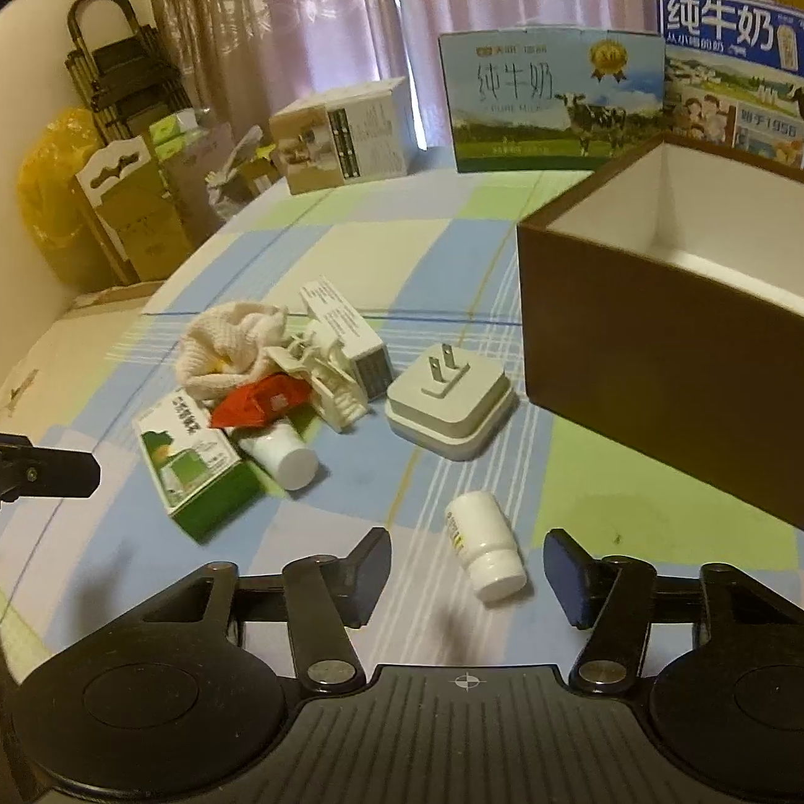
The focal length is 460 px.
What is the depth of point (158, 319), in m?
0.43
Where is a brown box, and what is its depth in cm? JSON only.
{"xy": [740, 319], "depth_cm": 15.6}
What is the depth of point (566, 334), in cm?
22.6
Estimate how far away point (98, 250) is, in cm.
106.0
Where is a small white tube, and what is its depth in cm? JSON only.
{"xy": [479, 534], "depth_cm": 20.3}
